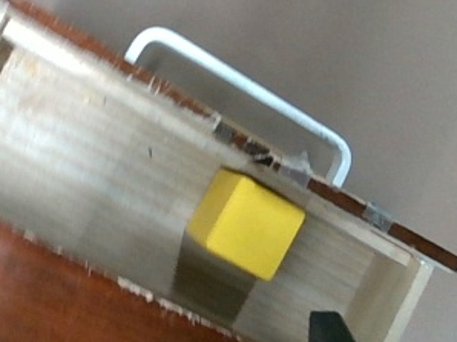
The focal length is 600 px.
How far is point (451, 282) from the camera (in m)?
0.58
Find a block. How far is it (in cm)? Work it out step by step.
Location: (247, 224)
Opposite edges: (203, 200), (288, 247)
Size in the image = √((288 - 203)² + (247 - 200)²) = 97 px
Real size ≈ 6.2 cm
Distance = focal length · real size / size in the image = 600 · 6.2 / 97 = 38.4 cm
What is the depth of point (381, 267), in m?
0.42
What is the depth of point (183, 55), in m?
0.52
